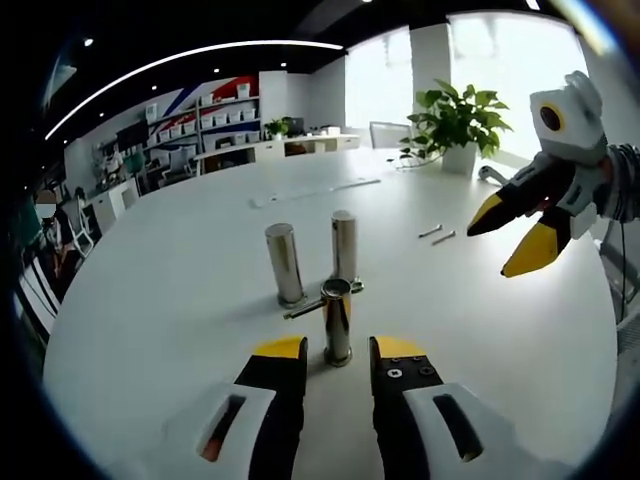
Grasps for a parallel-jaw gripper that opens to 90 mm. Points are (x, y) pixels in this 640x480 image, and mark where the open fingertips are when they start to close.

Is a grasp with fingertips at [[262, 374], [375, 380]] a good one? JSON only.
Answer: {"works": false, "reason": "misses"}

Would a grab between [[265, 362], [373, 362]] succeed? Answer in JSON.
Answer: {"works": false, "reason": "slips"}

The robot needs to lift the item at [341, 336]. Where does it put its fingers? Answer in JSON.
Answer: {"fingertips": [[262, 326], [378, 325]]}

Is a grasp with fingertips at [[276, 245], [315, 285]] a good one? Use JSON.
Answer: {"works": true}

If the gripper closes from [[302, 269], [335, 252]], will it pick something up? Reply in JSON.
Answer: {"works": false, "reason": "finger_hits_object"}

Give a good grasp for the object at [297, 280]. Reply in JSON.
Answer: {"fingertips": [[257, 271], [312, 261]]}

